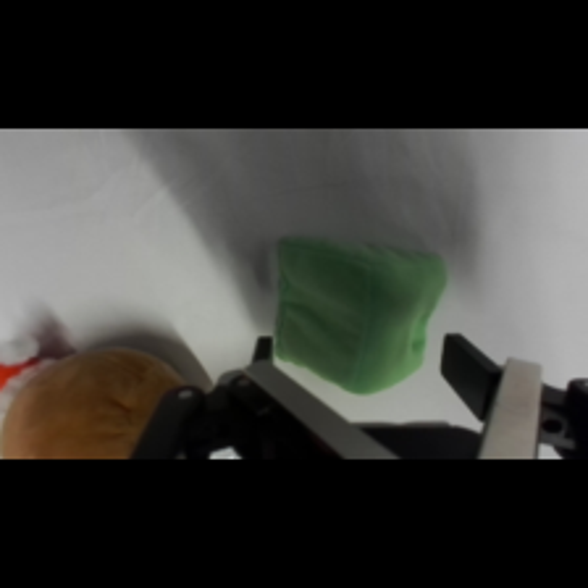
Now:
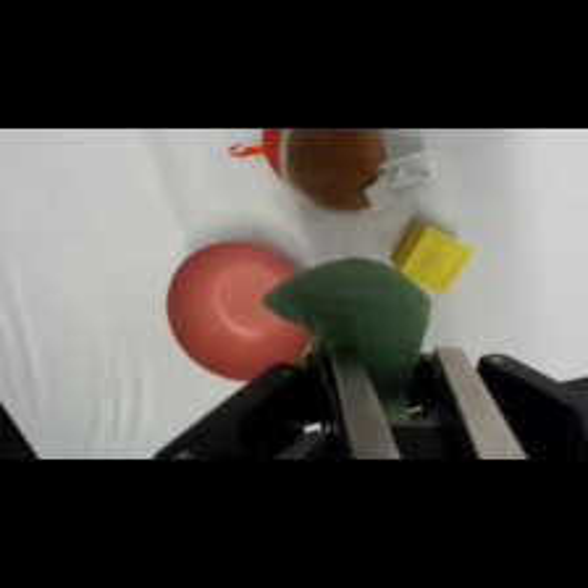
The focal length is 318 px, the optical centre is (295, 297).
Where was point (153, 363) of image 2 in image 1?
out of view
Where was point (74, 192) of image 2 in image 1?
out of view
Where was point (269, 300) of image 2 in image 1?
moved
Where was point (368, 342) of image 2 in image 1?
moved
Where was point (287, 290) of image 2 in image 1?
moved
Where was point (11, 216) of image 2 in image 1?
out of view
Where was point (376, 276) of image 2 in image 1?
moved
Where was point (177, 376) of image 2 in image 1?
out of view
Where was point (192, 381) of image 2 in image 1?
out of view
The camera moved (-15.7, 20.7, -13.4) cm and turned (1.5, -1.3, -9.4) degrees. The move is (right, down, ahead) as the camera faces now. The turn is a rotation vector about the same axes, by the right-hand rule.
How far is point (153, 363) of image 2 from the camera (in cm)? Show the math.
In image 1: out of view, so can't triangulate
Depth ≈ 46.6 cm
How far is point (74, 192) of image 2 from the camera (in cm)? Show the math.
In image 1: out of view, so can't triangulate
Depth ≈ 39.5 cm
